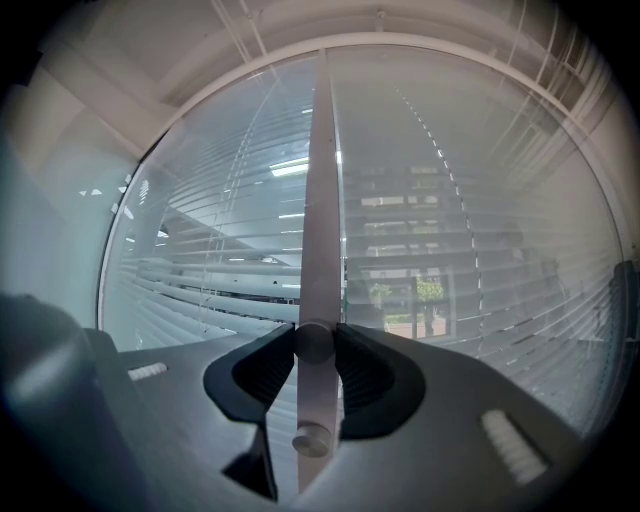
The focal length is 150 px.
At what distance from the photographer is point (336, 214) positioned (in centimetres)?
11.9

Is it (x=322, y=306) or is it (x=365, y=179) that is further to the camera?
(x=365, y=179)

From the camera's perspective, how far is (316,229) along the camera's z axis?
11.9 cm

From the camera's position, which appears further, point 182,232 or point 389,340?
point 182,232

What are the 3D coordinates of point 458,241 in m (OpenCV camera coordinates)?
(0.159, -0.010, 0.134)

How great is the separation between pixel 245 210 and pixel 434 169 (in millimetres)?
265

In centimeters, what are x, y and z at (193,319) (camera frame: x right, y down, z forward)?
(-18.0, 10.1, 17.4)

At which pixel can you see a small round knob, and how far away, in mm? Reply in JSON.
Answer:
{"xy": [314, 341], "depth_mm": 104}

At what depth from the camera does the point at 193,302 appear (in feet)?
0.595

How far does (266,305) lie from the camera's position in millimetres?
157

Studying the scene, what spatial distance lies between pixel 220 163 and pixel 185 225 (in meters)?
0.137

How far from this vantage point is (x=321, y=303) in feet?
0.371

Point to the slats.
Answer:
(471,261)

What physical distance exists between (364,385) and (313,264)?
0.085m

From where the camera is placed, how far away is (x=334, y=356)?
0.103 m

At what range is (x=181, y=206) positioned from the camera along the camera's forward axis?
24.9 cm

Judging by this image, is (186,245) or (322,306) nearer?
(322,306)

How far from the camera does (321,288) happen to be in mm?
113

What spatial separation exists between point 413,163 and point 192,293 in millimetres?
361
